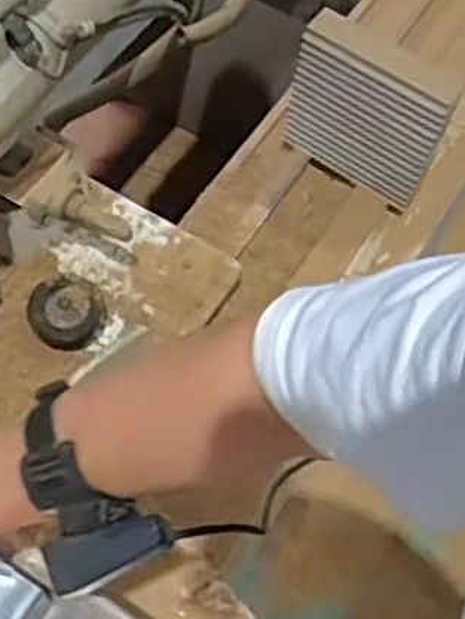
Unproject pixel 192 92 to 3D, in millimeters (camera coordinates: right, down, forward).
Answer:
(-78, -423, 1736)

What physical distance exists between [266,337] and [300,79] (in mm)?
654

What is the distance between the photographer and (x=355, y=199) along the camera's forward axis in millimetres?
1085

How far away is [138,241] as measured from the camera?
39.13 inches

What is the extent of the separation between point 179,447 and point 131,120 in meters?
1.42

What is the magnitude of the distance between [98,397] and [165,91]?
1336 mm

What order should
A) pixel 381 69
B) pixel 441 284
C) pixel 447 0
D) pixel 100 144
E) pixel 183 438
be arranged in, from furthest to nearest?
pixel 100 144 → pixel 447 0 → pixel 381 69 → pixel 183 438 → pixel 441 284

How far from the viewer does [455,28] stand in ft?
4.80

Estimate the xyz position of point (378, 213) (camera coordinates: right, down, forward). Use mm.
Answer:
(175, -116, 1081)

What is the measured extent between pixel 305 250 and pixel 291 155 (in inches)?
5.10

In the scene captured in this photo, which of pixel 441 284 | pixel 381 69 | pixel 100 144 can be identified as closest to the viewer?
pixel 441 284

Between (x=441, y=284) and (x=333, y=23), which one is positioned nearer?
(x=441, y=284)

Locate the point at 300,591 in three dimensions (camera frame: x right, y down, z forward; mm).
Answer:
(101, 416, 1325)

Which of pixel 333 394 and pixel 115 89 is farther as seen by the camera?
pixel 115 89

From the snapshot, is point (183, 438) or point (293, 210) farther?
point (293, 210)

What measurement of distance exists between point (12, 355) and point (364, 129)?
466 mm

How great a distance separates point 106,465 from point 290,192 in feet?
2.19

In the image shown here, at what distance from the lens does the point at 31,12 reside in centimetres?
78.4

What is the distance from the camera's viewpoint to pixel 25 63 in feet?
2.47

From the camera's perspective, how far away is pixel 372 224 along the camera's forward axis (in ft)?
3.53

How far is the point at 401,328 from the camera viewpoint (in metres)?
0.36

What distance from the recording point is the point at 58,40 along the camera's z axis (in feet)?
2.55

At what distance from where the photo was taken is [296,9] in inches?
56.24
